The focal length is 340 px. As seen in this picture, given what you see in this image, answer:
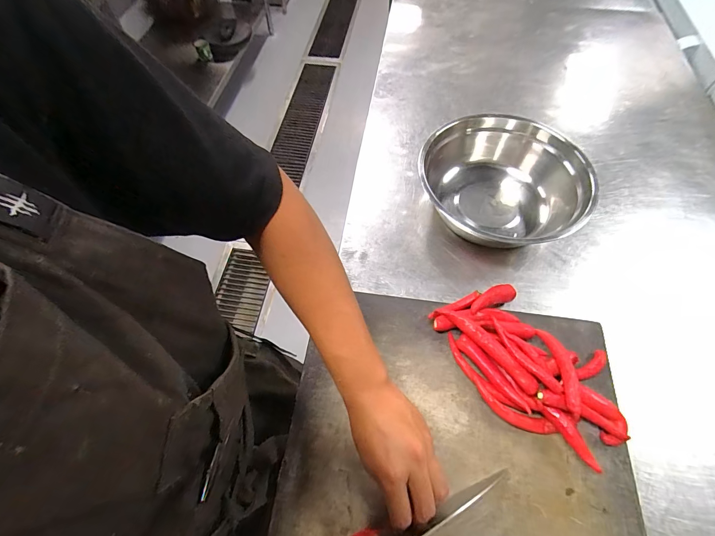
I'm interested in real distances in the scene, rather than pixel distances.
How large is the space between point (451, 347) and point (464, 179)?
31.4 cm

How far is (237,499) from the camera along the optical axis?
34.5 cm

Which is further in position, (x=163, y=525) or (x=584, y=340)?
(x=584, y=340)

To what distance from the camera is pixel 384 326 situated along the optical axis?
1.471 feet

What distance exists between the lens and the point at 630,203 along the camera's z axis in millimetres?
573

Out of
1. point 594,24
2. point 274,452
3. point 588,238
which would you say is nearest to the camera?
point 274,452

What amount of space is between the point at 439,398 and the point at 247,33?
269.0 centimetres

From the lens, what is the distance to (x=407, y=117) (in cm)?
67.2

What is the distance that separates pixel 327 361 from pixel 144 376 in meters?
0.194

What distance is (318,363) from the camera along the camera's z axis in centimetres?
43.2

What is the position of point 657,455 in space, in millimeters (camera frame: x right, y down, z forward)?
(346, 217, 393)

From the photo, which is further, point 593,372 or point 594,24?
point 594,24

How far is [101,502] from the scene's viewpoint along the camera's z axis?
0.186 metres

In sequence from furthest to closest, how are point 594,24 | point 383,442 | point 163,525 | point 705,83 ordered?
point 594,24, point 705,83, point 383,442, point 163,525

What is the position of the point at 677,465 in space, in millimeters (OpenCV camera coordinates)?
(364, 226, 388)

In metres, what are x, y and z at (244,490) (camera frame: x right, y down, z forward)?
(-0.116, 0.229, 0.350)

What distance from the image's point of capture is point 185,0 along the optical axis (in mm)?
1975

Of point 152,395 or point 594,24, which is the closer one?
point 152,395

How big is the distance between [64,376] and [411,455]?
274 millimetres

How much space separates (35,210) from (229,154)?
0.457ft

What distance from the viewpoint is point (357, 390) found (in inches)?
13.72

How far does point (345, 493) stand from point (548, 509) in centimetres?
21.1

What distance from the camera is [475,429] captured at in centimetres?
39.0
